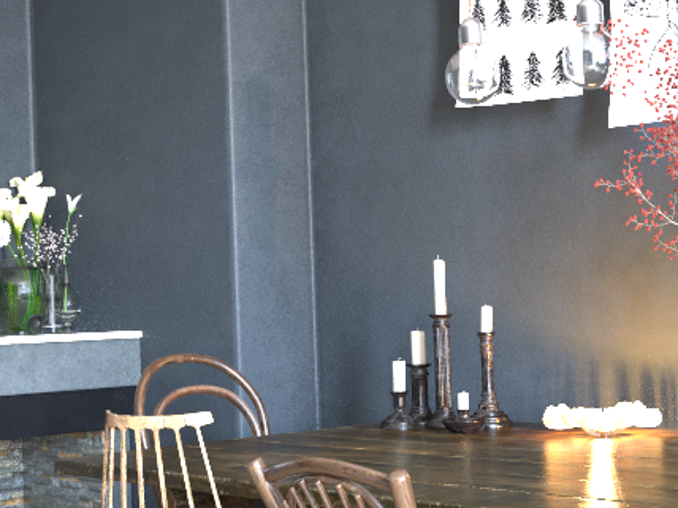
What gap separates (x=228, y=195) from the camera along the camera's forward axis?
406 cm

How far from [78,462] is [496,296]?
1.29 meters

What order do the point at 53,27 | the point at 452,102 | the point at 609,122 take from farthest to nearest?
the point at 53,27 > the point at 452,102 > the point at 609,122

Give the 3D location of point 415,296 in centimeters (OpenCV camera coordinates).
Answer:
(21, 12, 392)

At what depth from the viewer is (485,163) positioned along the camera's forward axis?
147 inches

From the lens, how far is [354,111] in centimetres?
411

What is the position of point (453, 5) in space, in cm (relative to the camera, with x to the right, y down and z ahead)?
(31, -67, 382)

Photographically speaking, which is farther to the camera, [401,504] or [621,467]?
[621,467]

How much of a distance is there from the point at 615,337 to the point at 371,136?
102 centimetres

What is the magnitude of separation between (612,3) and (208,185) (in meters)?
1.37

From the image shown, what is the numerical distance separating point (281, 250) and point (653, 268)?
1.24 m

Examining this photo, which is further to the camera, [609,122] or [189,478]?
[609,122]

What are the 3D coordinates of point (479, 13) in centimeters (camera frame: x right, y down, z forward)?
(36, -62, 362)

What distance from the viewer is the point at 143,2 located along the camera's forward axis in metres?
4.38

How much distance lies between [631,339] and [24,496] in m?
2.30

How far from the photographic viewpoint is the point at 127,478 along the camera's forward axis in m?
2.76

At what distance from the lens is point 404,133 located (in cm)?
396

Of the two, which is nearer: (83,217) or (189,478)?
(189,478)

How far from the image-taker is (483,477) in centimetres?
242

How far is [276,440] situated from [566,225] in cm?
93

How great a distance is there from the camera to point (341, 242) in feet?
13.6

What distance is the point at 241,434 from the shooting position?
4.03 m

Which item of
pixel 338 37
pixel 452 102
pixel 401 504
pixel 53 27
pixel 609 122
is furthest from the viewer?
pixel 53 27
